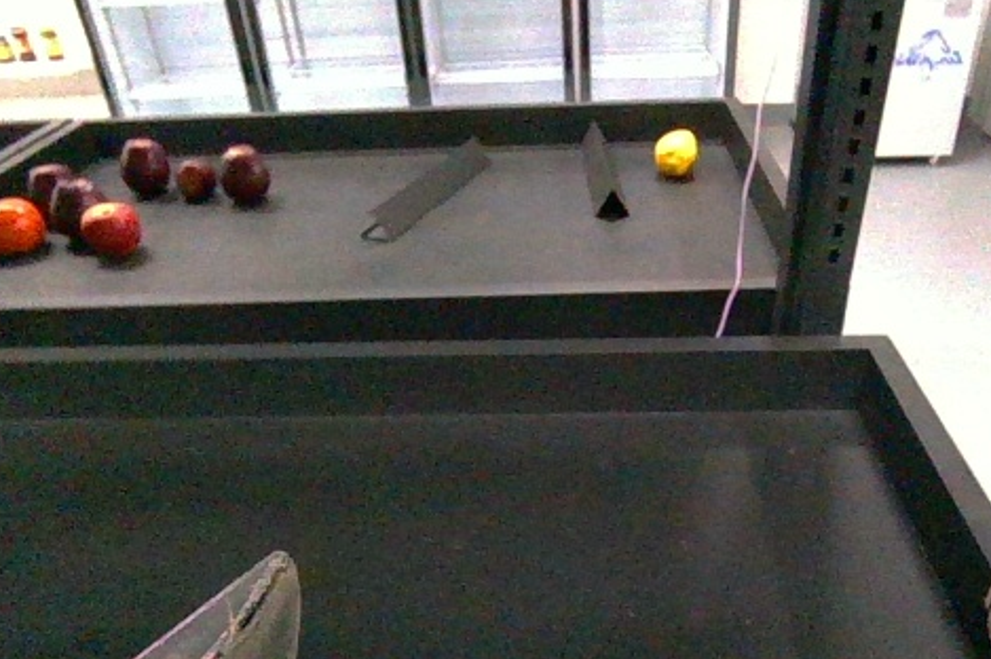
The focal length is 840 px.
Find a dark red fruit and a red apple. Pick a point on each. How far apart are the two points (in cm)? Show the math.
Dark red fruit: at (144, 167), depth ≈ 133.4 cm
Red apple: at (113, 227), depth ≈ 112.8 cm
Difference in the image plane ≈ 15.1 cm
Depth difference = 133.4 − 112.8 = 20.6 cm
Distance = √(difference in the image plane² + depth difference²) = √(15.1² + 20.6²) = 25.5 cm
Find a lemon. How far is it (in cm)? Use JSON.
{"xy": [675, 148], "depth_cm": 134.5}
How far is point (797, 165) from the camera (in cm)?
76.2
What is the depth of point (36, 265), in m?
1.135
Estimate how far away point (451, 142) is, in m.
1.516
